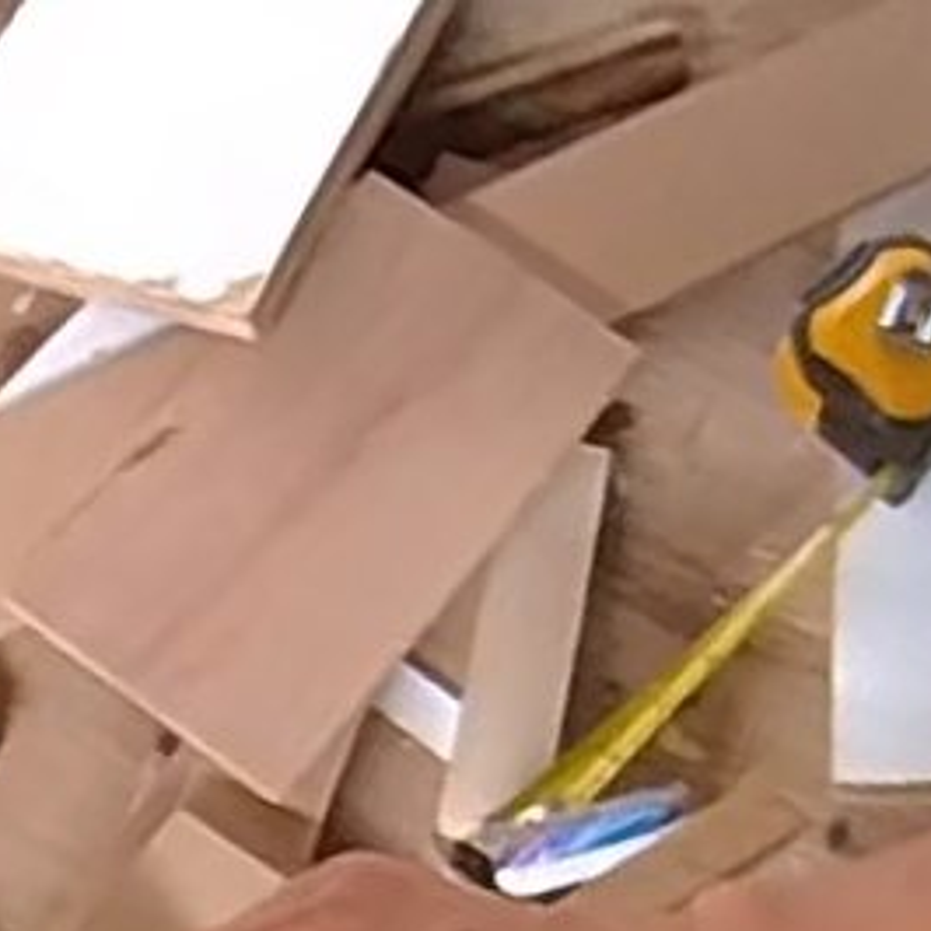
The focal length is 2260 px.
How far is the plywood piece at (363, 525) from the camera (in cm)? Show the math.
Endpoints: (506, 252), (133, 703)
Actual size ≈ 20.9 cm
Size in the image = √((506 − 133)² + (703 − 252)²) = 585 px
Depth = focal length × actual size ÷ size in the image = 2260 × 20.9 ÷ 585 = 80.7 cm
